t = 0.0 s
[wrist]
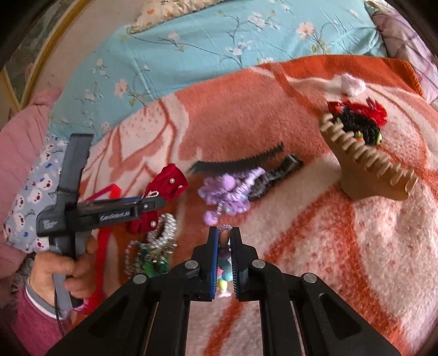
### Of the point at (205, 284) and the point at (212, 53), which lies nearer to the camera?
the point at (205, 284)

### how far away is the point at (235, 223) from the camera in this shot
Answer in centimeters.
18.2 centimeters

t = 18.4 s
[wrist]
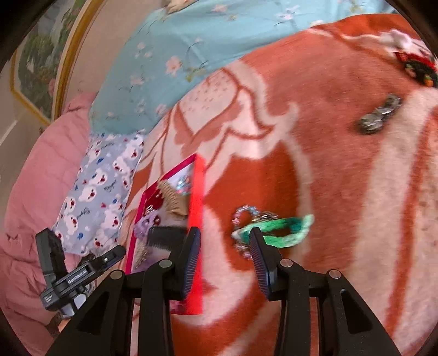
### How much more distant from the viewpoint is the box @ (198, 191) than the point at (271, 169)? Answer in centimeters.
4.2 centimeters

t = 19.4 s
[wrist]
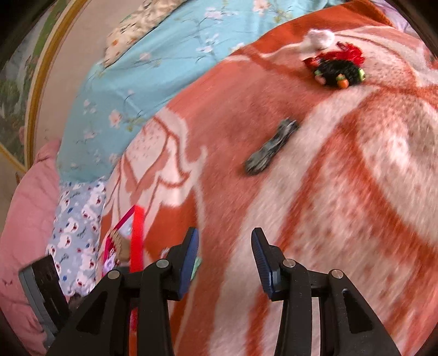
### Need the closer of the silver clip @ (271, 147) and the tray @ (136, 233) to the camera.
the silver clip

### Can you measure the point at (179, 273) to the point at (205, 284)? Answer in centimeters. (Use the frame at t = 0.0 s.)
1.2 centimeters

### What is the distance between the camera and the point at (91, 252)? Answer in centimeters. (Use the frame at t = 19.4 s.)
47.9 centimeters

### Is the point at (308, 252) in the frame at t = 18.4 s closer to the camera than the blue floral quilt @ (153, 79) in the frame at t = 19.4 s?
yes

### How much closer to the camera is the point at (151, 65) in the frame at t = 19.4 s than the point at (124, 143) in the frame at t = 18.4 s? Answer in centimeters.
22.5 centimeters

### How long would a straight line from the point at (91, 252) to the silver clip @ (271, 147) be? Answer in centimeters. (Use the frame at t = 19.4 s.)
70.3 centimeters

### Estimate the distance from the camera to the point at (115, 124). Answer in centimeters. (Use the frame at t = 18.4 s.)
59.4 centimeters

